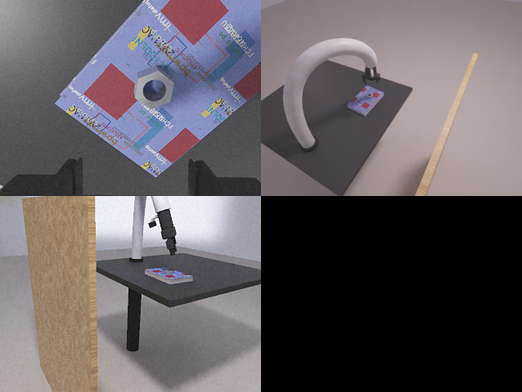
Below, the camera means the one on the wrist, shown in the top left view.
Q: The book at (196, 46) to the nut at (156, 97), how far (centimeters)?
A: 5.9 centimeters
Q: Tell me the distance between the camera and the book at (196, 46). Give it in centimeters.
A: 21.6 centimeters
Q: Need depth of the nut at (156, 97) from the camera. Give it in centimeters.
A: 22.5 centimeters
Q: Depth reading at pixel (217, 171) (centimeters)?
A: 30.7 centimeters
